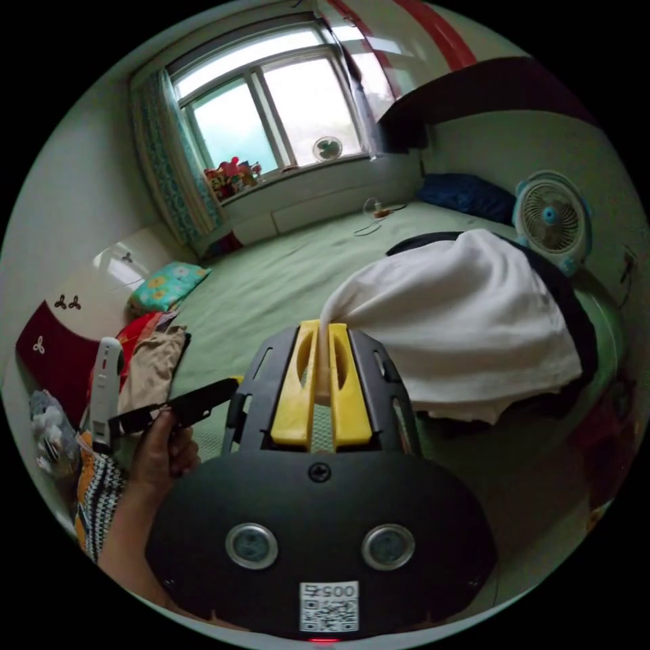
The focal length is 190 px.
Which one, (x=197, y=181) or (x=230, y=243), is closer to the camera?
(x=197, y=181)

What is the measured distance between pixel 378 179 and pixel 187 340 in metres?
1.678

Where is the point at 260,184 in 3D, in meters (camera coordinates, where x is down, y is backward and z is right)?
(-1.150, -1.198, -0.532)

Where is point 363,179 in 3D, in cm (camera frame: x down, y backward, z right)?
(-119.9, -122.4, 28.7)

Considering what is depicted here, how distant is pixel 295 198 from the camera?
51.51 inches

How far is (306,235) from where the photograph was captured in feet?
3.707

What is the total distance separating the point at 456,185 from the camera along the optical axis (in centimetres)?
78.1

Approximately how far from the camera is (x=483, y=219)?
663 millimetres

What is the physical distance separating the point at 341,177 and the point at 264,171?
2.351 ft

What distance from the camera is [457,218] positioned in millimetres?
735

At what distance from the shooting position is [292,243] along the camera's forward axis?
1.089m

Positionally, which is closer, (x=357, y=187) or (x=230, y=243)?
(x=357, y=187)

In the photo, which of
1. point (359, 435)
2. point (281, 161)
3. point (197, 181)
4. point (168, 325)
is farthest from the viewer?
point (281, 161)

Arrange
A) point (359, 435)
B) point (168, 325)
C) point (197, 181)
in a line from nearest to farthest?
point (359, 435) → point (168, 325) → point (197, 181)

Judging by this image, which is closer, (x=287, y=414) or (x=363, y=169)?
(x=287, y=414)

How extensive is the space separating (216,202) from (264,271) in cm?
108.0

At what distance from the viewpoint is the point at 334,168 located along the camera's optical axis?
117.0cm

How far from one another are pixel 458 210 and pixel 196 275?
1.702 metres

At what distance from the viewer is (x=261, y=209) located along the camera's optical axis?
1.336m

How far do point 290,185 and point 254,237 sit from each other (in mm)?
539

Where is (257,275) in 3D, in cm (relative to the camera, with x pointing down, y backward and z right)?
(-23.9, -79.4, -31.0)

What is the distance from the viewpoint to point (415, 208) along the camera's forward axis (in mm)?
1023

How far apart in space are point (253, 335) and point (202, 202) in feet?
4.826
